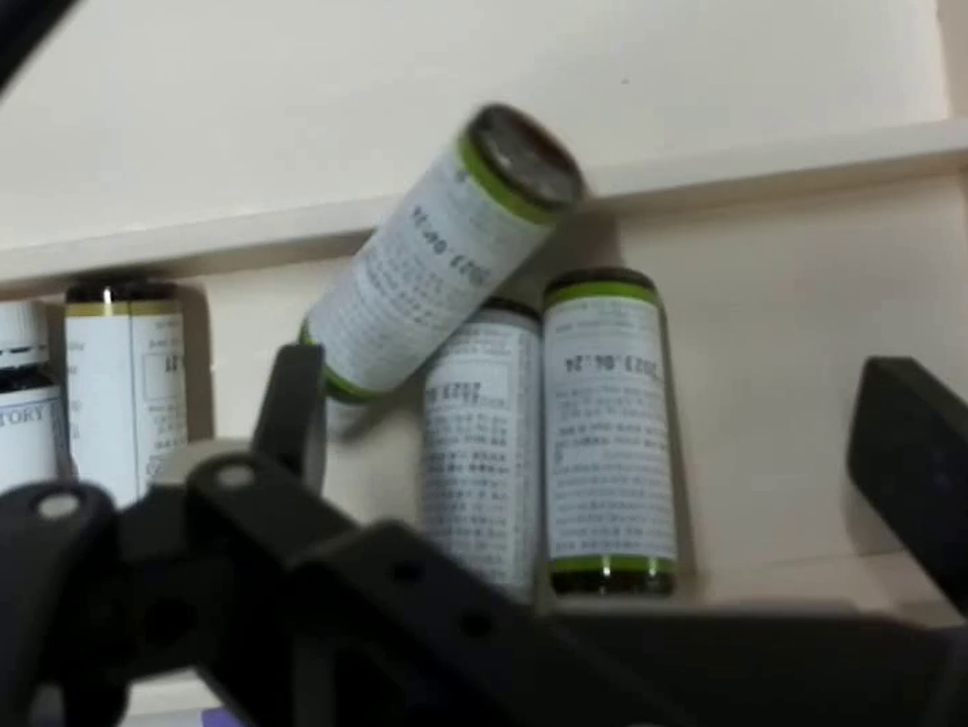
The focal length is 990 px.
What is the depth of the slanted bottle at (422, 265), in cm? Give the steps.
Real span: about 2.5 cm
Edges: (379, 226), (473, 313)
Span in pixels = sqrt((473 - 379)^2 + (313 - 226)^2) = 128 px
Distance from the camera = focal length * real span / span in pixels = 990 * 2.5 / 128 = 19.3 cm
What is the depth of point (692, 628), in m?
0.094
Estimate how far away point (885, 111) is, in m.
0.215
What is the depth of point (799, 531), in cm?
21.8
